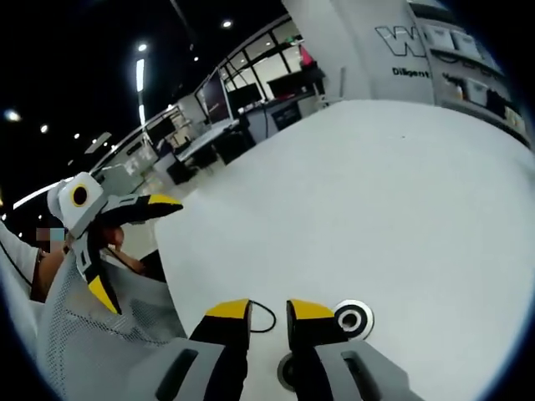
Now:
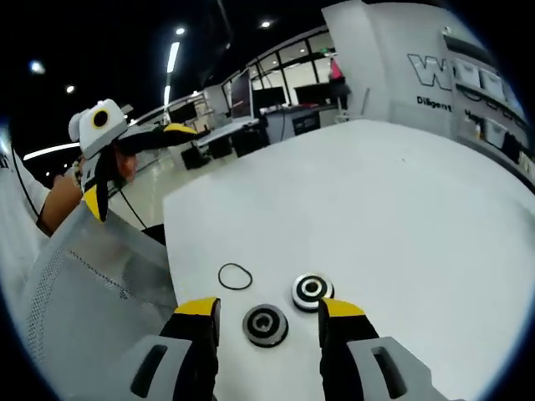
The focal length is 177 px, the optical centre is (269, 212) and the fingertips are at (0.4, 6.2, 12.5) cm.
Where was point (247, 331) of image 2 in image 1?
[283, 380]
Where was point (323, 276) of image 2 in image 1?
[358, 302]
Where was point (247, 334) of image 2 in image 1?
[283, 383]
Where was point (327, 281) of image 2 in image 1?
[365, 308]
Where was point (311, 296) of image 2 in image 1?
[351, 331]
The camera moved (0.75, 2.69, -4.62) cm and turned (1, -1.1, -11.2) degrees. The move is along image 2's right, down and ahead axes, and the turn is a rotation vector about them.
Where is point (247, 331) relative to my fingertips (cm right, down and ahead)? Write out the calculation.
Same point in image 1: (283, 380)
Lens distortion: too large to triangulate
Depth by eye ~ 13.6 cm
Right of the camera ~ -2.0 cm
Down from the camera ~ 11.0 cm
Offset = (right, down, depth) - fingertips = (-2.0, 11.0, 13.6) - (0.4, 6.2, 12.5) = (-2.4, 4.8, 1.1) cm
Would the fingertips close on that exact spot? no
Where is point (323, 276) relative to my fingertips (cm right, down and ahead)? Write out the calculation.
Same point in image 1: (358, 302)
Lens distortion: too large to triangulate
Depth by eye ~ 16.7 cm
Right of the camera ~ 5.5 cm
Down from the camera ~ 6.5 cm
Offset = (right, down, depth) - fingertips = (5.5, 6.5, 16.7) - (0.4, 6.2, 12.5) = (5.1, 0.3, 4.2) cm
Would the fingertips close on that exact spot? no
